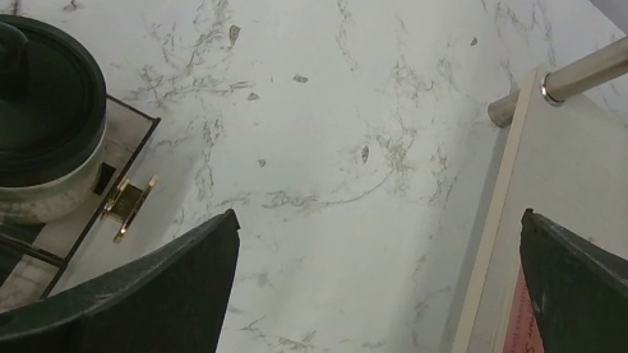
The side-to-side move that centers the gripper on the black-lidded jar at 42,86 is 4.9 inches to the left.
The fingertips would draw even with the black-lidded jar at 42,86 after a forward move of 2.3 inches.
